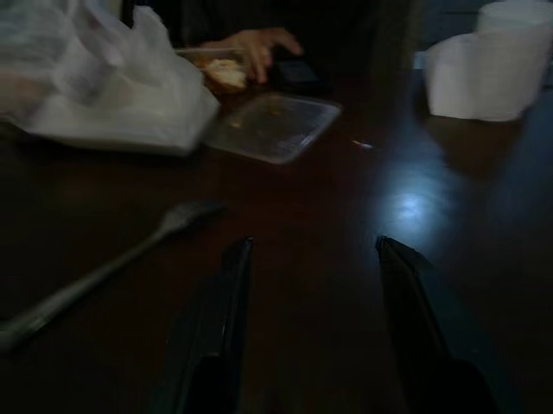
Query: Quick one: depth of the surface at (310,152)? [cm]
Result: 35.8cm from the camera.
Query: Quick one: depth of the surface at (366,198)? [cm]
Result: 28.7cm from the camera.
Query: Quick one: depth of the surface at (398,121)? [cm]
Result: 42.0cm from the camera.
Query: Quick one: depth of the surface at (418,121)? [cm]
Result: 41.9cm from the camera.
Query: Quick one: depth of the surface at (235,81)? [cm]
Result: 51.8cm from the camera.
